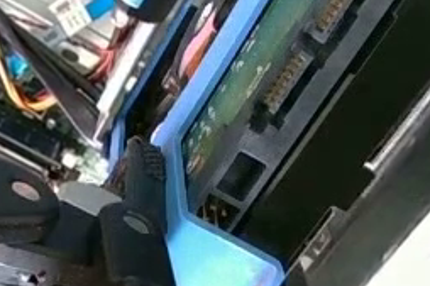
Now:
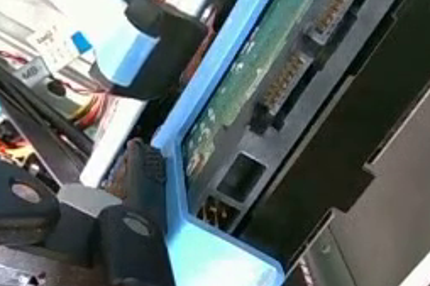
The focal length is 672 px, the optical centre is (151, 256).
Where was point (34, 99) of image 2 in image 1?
[55, 58]
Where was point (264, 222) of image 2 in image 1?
moved
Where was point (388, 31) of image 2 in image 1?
moved
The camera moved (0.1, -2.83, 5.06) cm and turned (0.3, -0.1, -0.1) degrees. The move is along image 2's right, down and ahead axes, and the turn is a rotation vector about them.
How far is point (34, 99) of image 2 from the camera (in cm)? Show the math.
In image 1: (55, 58)
Lens distortion: small
With the camera's turn undone = (55, 58) rotated by (-0.3, 0.1, 0.1) degrees = (57, 62)
Shift in y = 62 − 99 = -37 px
Pixels from centre = 62 − 256 = -194 px
Depth = (focal length × move down − pixels from centre × move ahead) ÷ shift = (672 × (-2.83) − (-194) × 5.06) ÷ (-37) = (-1901.76 − (-981.64)) ÷ (-37) = -920.12 ÷ (-37) = 24.9 cm
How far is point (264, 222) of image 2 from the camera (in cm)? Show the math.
In image 1: it moved, so can't triangulate
Depth ≈ 14.0 cm
